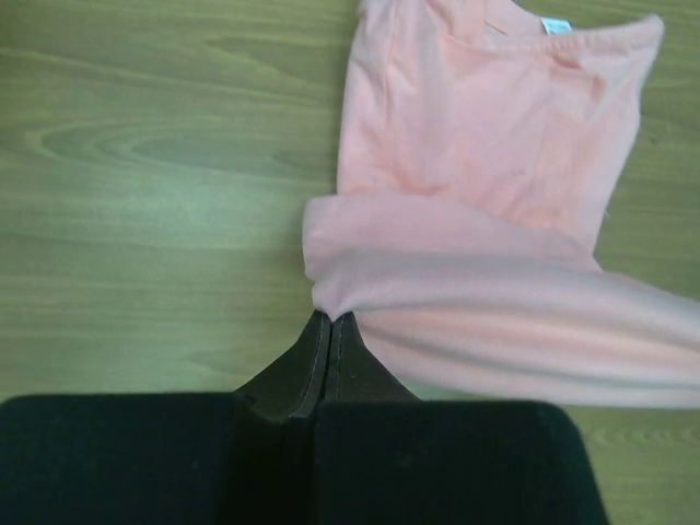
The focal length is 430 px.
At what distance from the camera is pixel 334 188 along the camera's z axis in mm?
313

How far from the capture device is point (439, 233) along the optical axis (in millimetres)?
299

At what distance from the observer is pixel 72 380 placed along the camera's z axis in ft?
0.974

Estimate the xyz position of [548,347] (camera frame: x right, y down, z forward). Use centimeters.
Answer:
(7.4, 3.0, 16.0)

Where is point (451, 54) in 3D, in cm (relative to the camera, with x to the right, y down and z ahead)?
(7.1, -15.4, 30.6)

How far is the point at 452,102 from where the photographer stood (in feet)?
1.016

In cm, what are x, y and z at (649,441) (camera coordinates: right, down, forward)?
(26.1, 15.3, 37.3)

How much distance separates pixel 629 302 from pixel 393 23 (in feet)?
0.782

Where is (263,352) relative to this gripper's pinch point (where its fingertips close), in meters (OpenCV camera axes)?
(-0.060, 0.044, 0.166)

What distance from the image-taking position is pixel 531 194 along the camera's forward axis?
0.326 metres

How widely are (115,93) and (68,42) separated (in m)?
0.042

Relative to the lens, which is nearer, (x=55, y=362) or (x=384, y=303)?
(x=384, y=303)

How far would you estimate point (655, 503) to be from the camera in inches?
14.93

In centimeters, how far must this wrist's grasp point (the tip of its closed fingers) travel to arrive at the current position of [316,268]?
13.9

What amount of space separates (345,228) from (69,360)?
21.3 cm

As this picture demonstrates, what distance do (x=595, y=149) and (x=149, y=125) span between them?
0.330 m

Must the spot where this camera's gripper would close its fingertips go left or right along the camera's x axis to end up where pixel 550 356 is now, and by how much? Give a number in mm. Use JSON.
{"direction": "right", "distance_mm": 81}

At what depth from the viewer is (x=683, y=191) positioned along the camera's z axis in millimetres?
357

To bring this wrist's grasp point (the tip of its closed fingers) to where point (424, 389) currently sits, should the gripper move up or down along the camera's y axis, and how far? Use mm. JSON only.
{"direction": "down", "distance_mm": 68}

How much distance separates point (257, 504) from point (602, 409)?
398mm

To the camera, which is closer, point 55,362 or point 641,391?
point 641,391

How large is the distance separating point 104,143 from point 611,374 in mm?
322

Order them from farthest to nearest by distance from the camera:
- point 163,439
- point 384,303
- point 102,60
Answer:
point 102,60
point 384,303
point 163,439

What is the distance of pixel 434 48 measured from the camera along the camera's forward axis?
0.301 m

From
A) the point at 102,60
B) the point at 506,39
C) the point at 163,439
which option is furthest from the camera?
the point at 506,39

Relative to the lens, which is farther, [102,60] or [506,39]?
[506,39]

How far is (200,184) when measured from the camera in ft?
0.981
